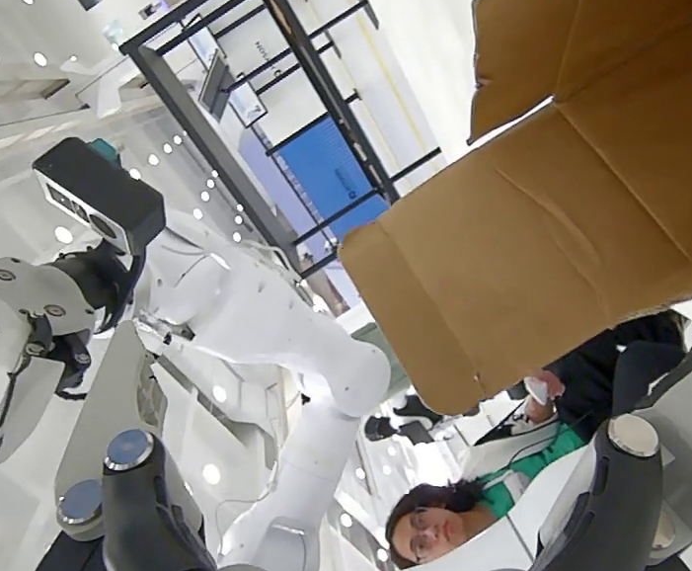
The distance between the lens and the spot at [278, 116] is 3.5 m.
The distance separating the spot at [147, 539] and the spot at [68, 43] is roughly 6.1 m.
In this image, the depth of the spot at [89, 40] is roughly 5.0 m.
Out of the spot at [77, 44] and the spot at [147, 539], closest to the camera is the spot at [147, 539].
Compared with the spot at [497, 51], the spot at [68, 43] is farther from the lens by 4.8 m.
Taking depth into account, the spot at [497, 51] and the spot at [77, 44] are 6.1 m apart.
